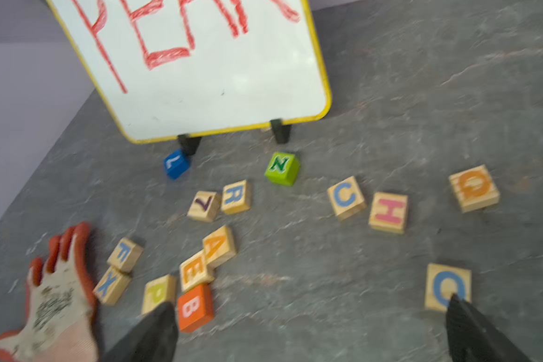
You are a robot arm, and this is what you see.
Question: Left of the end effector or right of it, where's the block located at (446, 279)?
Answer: right

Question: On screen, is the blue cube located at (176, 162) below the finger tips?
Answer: no

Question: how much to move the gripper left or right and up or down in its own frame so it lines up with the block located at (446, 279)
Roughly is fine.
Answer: 10cm right and 11cm down

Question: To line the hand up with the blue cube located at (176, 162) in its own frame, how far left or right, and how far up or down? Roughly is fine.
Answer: 19cm left and 13cm down

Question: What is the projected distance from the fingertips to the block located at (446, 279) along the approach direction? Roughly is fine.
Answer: 11cm

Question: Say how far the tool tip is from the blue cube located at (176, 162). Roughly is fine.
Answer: 38cm

